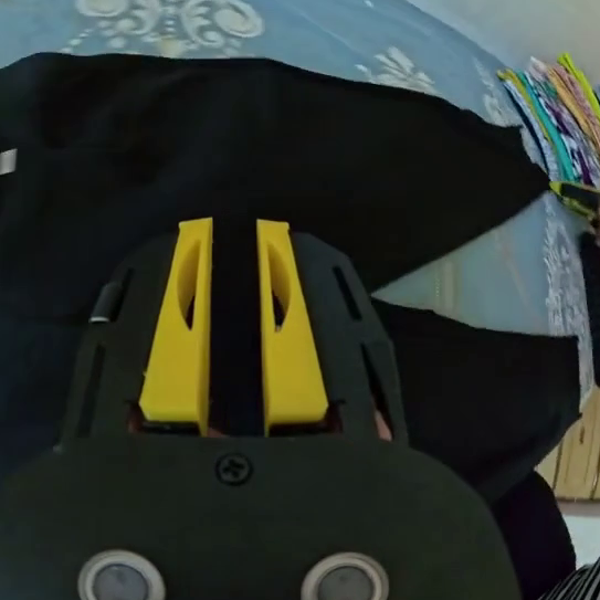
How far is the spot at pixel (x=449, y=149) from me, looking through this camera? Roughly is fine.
40cm
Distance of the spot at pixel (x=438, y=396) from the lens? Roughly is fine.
32cm
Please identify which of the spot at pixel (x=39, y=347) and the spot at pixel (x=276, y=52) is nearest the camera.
The spot at pixel (x=39, y=347)
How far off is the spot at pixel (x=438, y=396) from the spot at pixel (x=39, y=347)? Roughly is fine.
36cm
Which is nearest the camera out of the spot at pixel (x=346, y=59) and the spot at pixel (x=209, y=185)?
The spot at pixel (x=209, y=185)
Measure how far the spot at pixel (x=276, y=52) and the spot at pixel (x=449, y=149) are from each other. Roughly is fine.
28cm
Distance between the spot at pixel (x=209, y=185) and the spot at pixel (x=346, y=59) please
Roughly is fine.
33cm
